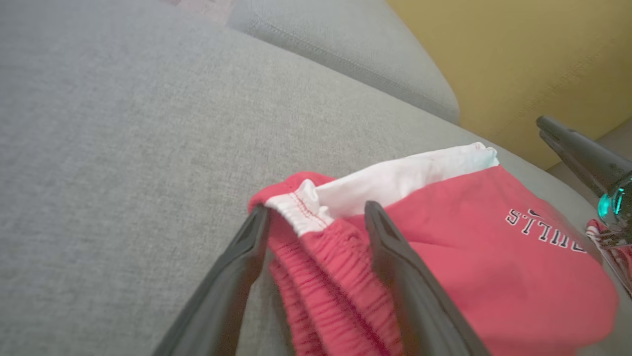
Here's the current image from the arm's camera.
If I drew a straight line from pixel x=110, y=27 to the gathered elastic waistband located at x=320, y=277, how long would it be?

23.4 cm

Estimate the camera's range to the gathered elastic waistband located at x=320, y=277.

9.3 cm

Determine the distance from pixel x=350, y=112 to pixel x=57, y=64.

21.0 cm

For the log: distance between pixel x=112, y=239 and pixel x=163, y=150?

5.1 cm

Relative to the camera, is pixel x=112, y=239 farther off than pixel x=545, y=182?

no

